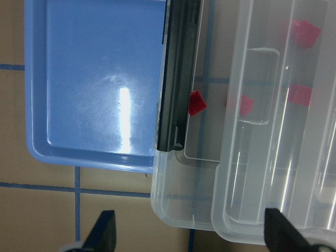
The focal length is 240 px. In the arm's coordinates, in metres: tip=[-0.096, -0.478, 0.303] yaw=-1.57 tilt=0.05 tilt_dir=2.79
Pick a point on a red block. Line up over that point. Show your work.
Red block: at (197, 103)
Spot straight below the gripper: (179, 131)
Error right in the image ~ 0.028 m
Error up in the image ~ 0.056 m
Image right, in the arm's axes = (cos(yaw), sin(yaw)) = (cos(-1.57), sin(-1.57)) = (0.001, -1.000)
Image up, in the arm's axes = (-sin(yaw), cos(yaw)) = (1.000, 0.001)
Move = error right * image right + error up * image up = 0.028 * (0.001, -1.000) + 0.056 * (1.000, 0.001) = (0.056, -0.028) m
Target = tip + move = (-0.096, -0.478) + (0.056, -0.028) = (-0.040, -0.506) m
Distance to move = sqrt(0.056**2 + (-0.028)**2) = 0.063 m
Lined up before moving (within 0.02 m)? 0.063 >= 0.02, so no
